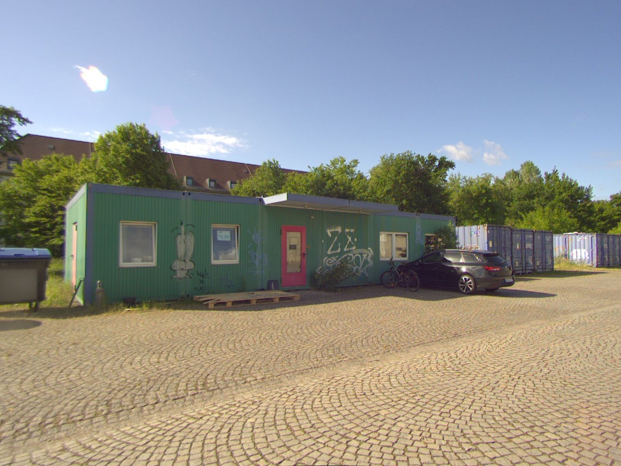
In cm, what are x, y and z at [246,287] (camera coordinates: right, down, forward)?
(-189, 157, 1148)

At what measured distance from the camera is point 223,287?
11792mm

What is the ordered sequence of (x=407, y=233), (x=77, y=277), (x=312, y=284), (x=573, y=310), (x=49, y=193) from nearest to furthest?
(x=573, y=310)
(x=77, y=277)
(x=312, y=284)
(x=407, y=233)
(x=49, y=193)

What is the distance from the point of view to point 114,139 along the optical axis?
34.4 meters

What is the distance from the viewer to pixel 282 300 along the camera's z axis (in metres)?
10.1

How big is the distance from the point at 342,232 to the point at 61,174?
1649 inches

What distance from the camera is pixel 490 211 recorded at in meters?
54.6

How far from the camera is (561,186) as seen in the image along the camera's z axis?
66.4m

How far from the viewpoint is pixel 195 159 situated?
247 feet

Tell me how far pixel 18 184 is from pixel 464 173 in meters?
58.2

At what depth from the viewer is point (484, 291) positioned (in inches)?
473

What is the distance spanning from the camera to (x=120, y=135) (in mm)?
33769

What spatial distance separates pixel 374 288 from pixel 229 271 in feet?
15.4

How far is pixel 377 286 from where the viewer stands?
13.1 metres

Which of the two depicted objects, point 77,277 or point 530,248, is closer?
point 77,277

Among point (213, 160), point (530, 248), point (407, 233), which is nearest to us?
point (407, 233)

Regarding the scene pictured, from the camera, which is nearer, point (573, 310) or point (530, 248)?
point (573, 310)

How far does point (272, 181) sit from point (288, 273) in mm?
47494

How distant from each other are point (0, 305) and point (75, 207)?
280cm

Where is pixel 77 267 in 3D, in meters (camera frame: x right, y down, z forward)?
(-6.02, 0.86, 10.23)

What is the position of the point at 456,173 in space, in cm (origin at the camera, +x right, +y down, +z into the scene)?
(2225, -870, 5730)

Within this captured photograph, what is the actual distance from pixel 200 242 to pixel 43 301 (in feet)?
13.1

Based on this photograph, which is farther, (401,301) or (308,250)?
(308,250)
